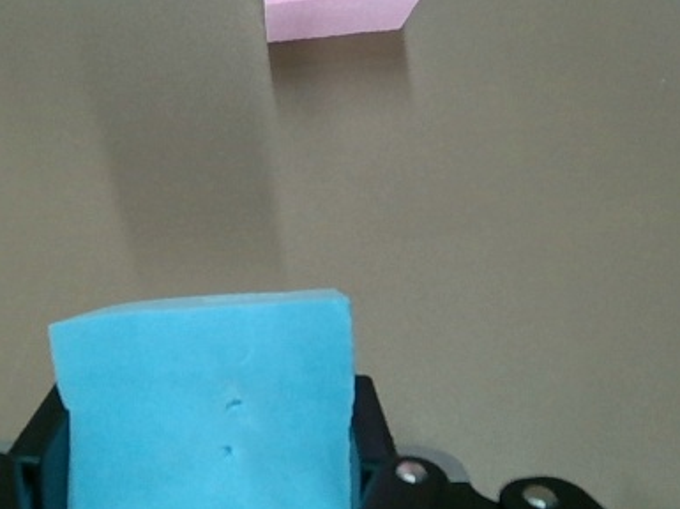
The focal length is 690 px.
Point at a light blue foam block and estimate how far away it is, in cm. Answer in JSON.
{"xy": [211, 403], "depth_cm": 13.5}
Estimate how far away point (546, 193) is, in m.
0.30
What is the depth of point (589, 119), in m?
0.30
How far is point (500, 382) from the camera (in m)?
0.30
